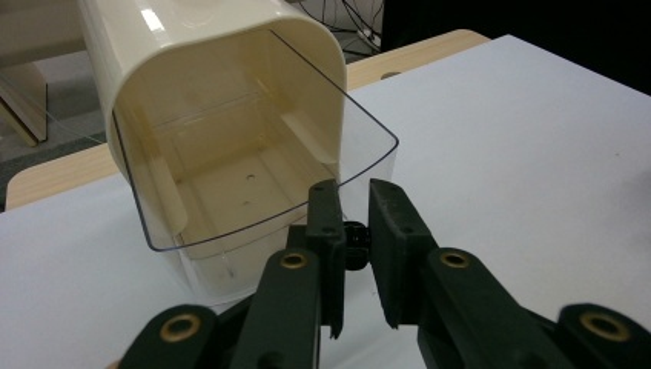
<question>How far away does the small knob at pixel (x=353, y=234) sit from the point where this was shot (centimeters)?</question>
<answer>roughly 10.5 centimeters</answer>
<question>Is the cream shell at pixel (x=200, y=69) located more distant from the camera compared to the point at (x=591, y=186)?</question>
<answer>nope</answer>
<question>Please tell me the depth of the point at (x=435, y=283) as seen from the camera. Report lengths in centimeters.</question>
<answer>roughly 6.7 centimeters</answer>
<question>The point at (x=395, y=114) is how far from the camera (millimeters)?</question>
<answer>roughly 458 millimeters</answer>
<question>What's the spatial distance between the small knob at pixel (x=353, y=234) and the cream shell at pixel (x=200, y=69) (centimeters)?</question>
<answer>roughly 25.0 centimeters</answer>
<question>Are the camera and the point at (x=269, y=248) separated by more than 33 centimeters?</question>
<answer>nope</answer>
